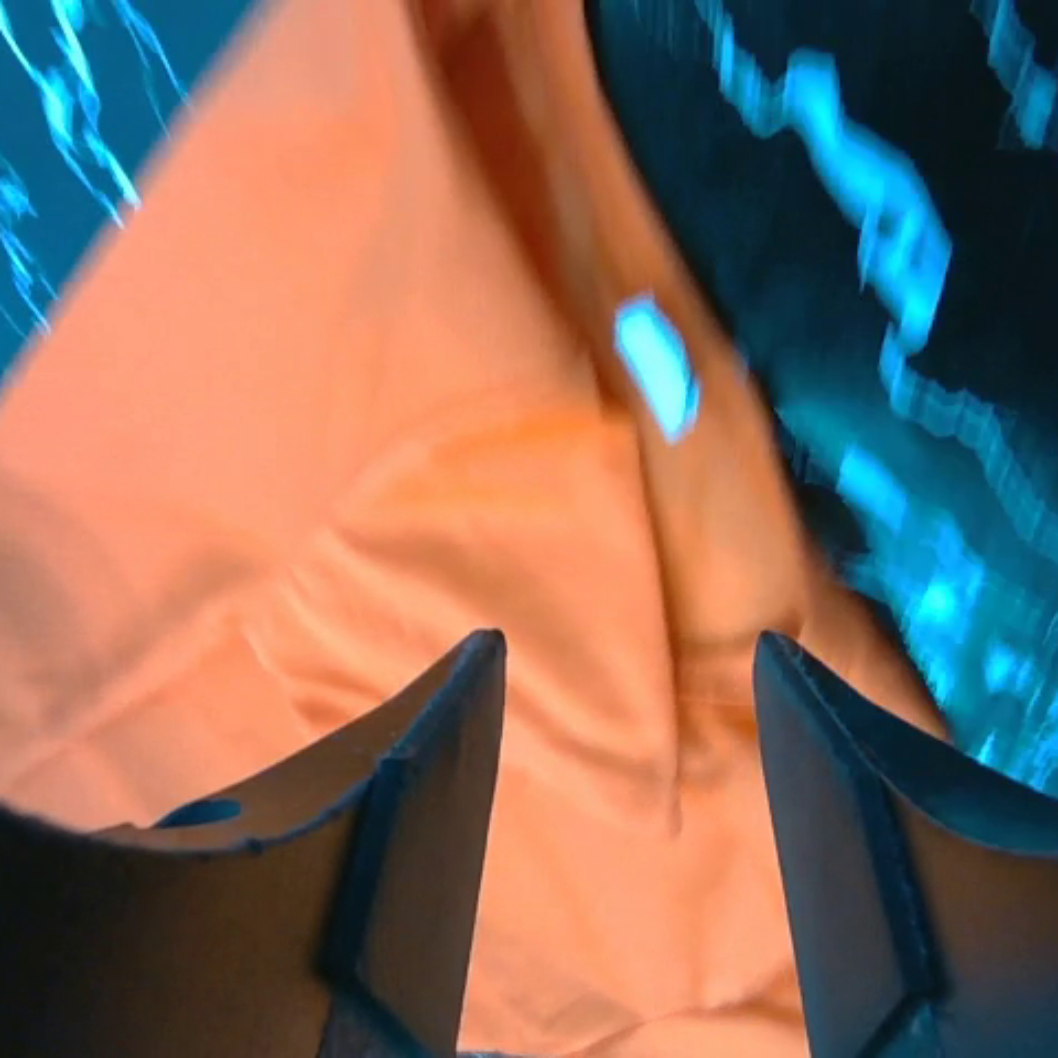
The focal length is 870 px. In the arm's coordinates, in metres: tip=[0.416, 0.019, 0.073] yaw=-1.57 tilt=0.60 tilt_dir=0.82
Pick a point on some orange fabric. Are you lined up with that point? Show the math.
Orange fabric: at (322, 430)
Where the gripper would land if it went straight down: (749, 510)
Error right in the image ≈ -0.129 m
Error up in the image ≈ -0.001 m
Image right, in the arm's axes = (cos(yaw), sin(yaw)) = (cos(-1.57), sin(-1.57)) = (0.001, -1.000)
Image up, in the arm's axes = (-sin(yaw), cos(yaw)) = (1.000, 0.001)
Move = error right · image right + error up · image up = -0.129 · (0.001, -1.000) + (-0.001) · (1.000, 0.001) = (-0.001, 0.129) m
Goal = tip + move = (0.416, 0.019) + (-0.001, 0.129) = (0.415, 0.148) m
Length of the move = √((-0.001)² + 0.129²) = 0.129 m
Lined up (within 0.02 m)? 0.129 ≥ 0.02, so no
